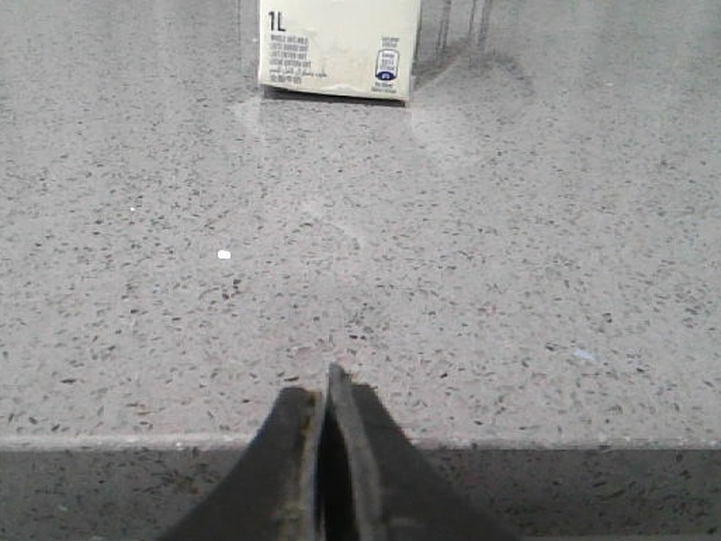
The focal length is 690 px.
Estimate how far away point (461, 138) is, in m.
0.310
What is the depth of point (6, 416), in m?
0.169
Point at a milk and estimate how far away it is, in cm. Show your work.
Location: (340, 31)
Edge pixels: (260, 33), (415, 33)
Size in pixels = 415 − 260 = 155 px
Actual size ≈ 7.1 cm
Distance = focal length × actual size / size in pixels = 690 × 7.1 / 155 = 31.6 cm
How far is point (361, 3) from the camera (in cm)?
31.0
